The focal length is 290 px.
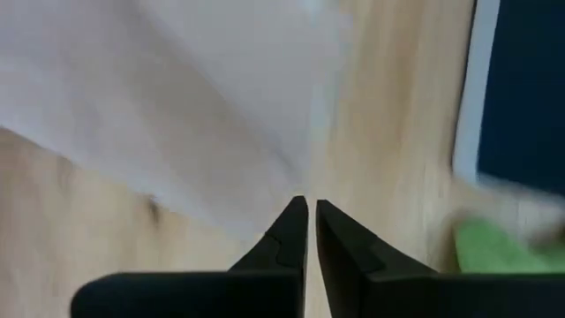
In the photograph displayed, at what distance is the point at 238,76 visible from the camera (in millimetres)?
161

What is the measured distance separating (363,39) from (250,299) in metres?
0.187

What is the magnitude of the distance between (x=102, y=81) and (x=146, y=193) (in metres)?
0.059

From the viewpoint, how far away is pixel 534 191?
0.539ft

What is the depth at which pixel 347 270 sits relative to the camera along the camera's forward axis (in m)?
0.068

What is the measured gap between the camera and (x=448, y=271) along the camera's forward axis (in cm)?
21.9

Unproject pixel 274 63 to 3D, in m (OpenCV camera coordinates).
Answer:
(-0.004, -0.057, 0.167)

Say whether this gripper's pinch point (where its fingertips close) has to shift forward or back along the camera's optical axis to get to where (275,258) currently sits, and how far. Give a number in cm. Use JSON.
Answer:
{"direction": "back", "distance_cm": 4.7}

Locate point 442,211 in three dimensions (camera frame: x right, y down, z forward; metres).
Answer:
(0.120, 0.039, 0.213)

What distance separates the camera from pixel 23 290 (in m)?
0.133

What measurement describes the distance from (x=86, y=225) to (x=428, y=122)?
221 millimetres

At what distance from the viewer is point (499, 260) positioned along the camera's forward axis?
8.73 inches

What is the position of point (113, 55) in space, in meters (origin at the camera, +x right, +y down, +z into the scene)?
(-0.084, -0.052, 0.141)

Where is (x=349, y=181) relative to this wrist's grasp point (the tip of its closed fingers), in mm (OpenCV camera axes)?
(33, -5, 77)

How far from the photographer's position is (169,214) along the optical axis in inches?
5.99

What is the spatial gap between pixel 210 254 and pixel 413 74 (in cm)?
17.8

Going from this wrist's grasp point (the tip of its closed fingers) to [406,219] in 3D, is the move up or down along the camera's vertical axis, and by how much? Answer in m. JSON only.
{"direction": "down", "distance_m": 0.024}

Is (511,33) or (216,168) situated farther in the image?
(511,33)

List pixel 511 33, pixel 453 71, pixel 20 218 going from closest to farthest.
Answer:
1. pixel 20 218
2. pixel 511 33
3. pixel 453 71

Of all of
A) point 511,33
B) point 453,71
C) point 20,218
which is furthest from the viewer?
point 453,71

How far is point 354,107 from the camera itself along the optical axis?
18.5 cm

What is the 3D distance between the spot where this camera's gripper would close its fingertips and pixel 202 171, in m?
0.073

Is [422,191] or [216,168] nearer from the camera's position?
[216,168]

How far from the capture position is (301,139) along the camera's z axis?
17.4 cm

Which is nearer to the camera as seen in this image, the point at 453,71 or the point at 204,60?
the point at 204,60

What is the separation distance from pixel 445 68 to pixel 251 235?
0.182 metres

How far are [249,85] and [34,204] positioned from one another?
120 millimetres
